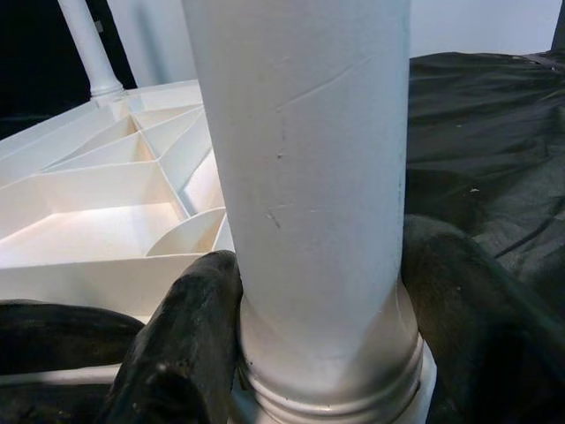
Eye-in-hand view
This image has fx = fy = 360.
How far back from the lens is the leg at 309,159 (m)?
0.057 meters.
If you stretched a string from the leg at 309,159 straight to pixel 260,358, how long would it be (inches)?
1.8 inches.
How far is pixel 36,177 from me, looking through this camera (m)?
0.294 meters.
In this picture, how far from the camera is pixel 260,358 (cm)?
7.7 centimeters.
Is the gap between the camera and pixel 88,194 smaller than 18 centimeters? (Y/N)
N.
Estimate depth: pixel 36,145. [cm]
38.0 centimeters.
